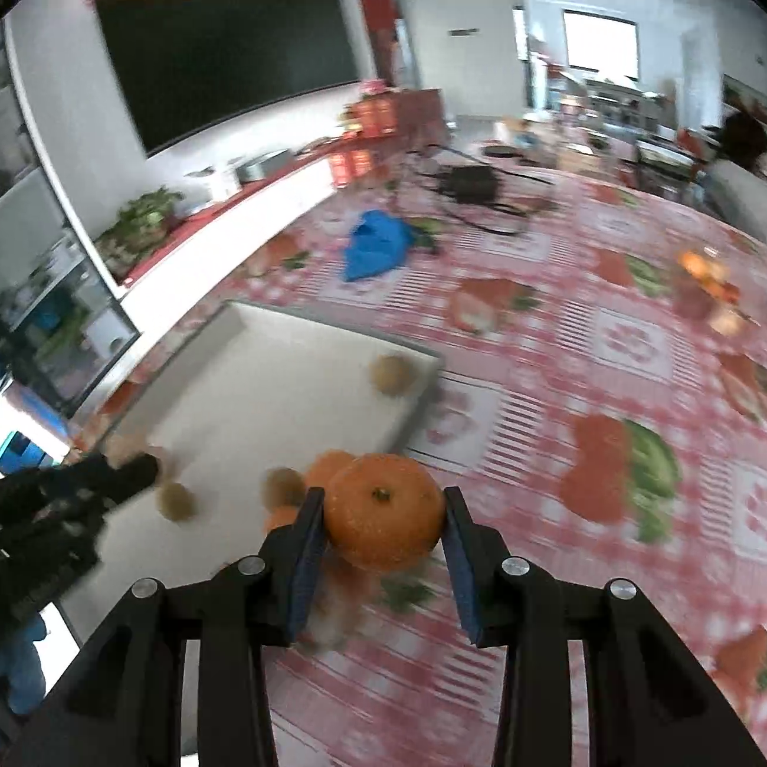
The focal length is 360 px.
The orange is roughly 3.5 centimeters across.
Judging by eye, the red strawberry tablecloth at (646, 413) is 20.3 centimeters from the camera.
